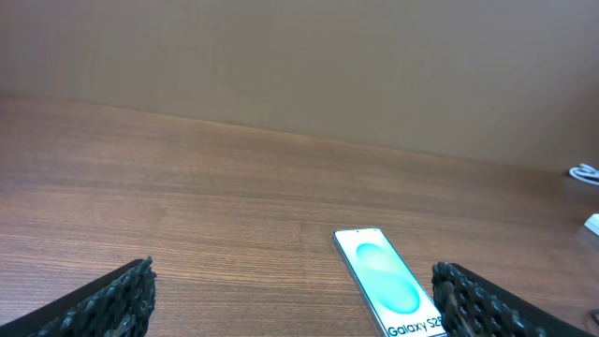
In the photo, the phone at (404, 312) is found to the right of the gripper.
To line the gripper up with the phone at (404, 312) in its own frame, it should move 0.102 m right and 0.181 m down.
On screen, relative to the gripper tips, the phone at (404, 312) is lower.
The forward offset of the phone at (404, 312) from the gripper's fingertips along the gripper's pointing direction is 0.131 m.
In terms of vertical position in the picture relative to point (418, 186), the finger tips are further down.
